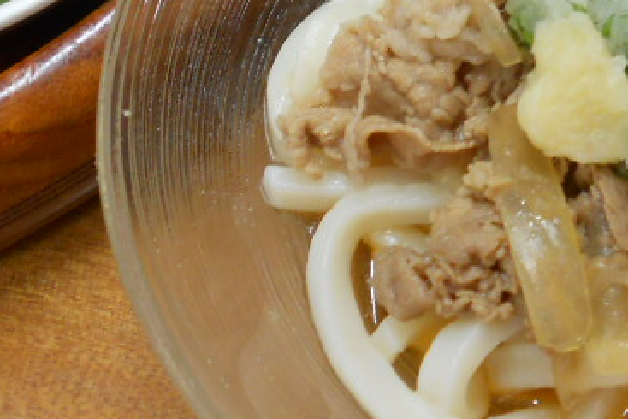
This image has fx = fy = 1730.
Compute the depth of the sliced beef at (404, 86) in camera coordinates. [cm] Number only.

28.5

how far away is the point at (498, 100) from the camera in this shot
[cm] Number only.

28.6

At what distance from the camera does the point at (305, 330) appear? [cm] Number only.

27.4

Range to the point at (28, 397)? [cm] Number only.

29.8

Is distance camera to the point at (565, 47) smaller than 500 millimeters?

Yep

